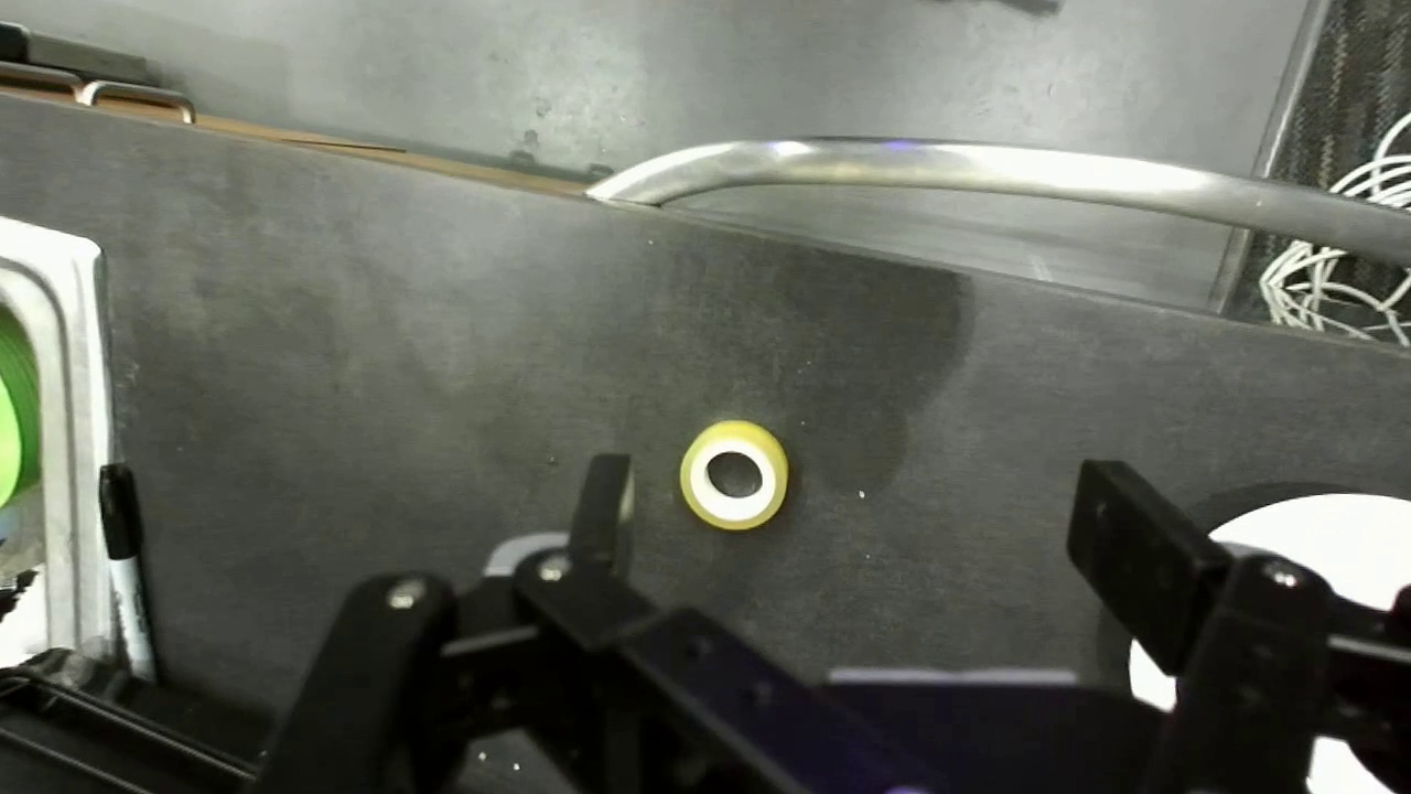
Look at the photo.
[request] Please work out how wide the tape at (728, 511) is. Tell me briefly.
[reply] Roughly 4.6 centimeters.
